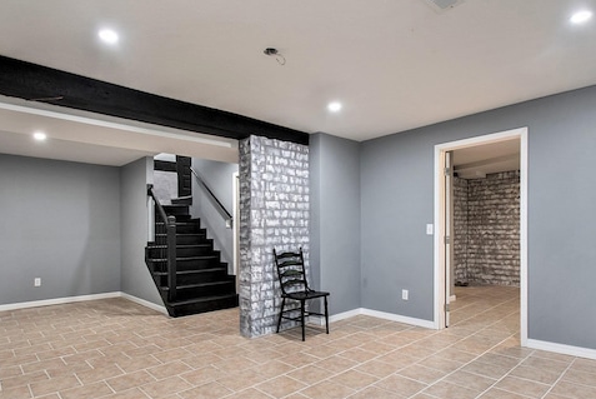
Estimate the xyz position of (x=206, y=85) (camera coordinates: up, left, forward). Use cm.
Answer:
(94, 76, 311)

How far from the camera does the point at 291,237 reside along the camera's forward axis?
448 centimetres

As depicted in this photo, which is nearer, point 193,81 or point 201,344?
point 193,81

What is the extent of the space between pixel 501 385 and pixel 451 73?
242 centimetres

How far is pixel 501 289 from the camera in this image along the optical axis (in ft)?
23.0

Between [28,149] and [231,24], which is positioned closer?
[231,24]

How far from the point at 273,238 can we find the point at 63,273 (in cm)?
409

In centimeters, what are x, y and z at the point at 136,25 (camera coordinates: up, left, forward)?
(101, 94, 220)

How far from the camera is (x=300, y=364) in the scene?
10.5 ft

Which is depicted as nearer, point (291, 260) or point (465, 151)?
point (291, 260)

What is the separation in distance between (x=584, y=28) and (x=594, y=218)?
1734 millimetres

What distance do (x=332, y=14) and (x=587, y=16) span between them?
1481 millimetres

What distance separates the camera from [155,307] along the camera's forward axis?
18.0ft

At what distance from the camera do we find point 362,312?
500 centimetres

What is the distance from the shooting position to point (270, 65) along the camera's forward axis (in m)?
2.76

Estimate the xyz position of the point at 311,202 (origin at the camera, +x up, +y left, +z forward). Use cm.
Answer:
(-4, -17, 469)

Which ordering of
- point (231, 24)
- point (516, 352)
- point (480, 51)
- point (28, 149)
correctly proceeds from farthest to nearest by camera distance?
point (28, 149), point (516, 352), point (480, 51), point (231, 24)

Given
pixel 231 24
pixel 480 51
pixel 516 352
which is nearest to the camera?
pixel 231 24

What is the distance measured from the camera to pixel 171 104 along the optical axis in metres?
3.41

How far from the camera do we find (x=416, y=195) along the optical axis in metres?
4.50

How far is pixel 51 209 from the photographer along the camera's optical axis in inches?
237

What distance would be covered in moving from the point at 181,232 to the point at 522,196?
17.5 feet

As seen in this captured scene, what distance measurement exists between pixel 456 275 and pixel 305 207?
4769 millimetres
